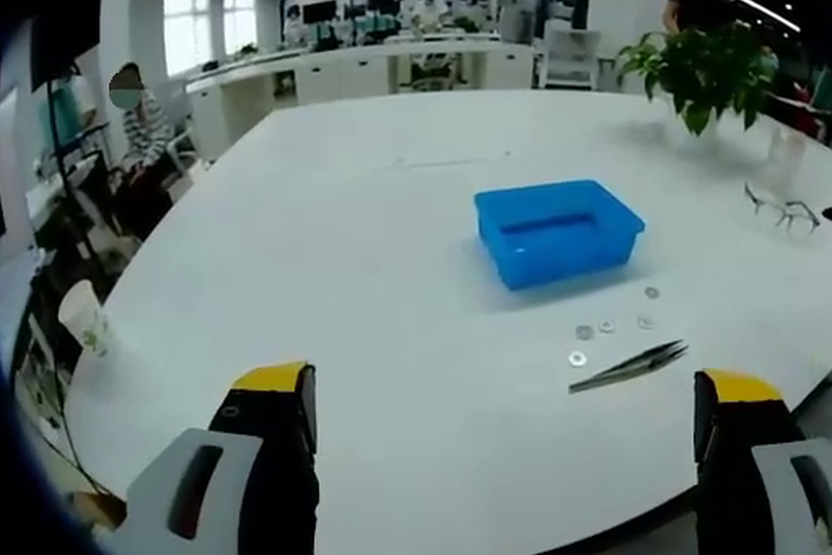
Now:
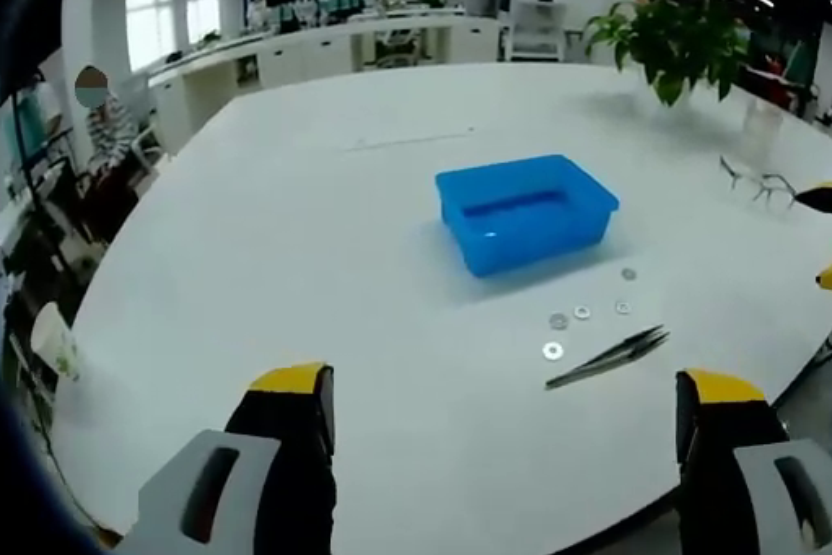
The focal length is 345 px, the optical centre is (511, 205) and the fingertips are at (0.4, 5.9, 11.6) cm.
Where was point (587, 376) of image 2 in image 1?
[609, 383]
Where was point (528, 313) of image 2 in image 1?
[555, 324]
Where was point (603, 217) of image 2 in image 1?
[629, 238]
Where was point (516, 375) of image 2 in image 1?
[542, 380]
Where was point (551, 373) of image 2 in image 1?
[574, 378]
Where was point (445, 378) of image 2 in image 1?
[474, 380]
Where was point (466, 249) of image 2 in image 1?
[501, 264]
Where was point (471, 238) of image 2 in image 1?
[505, 254]
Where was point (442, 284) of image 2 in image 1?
[475, 295]
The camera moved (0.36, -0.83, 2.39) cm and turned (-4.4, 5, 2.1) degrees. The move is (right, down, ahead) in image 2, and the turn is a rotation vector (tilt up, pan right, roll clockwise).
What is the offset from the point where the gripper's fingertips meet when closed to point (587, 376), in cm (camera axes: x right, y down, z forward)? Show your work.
In image 1: (609, 383)
Lens distortion: too large to triangulate
Estimated depth ~ 24.1 cm
Right of the camera ~ 6.0 cm
Down from the camera ~ 13.3 cm
Offset = (right, down, depth) - fingertips = (6.0, 13.3, 24.1) - (0.4, 5.9, 11.6) = (5.6, 7.4, 12.5) cm
If I closed now, would that point be between the fingertips? no
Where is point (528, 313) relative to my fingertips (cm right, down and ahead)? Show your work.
In image 1: (555, 324)
Lens distortion: too large to triangulate
Estimated depth ~ 29.1 cm
Right of the camera ~ 1.5 cm
Down from the camera ~ 9.4 cm
Offset = (right, down, depth) - fingertips = (1.5, 9.4, 29.1) - (0.4, 5.9, 11.6) = (1.1, 3.5, 17.5) cm
If I closed now, would that point be between the fingertips? no
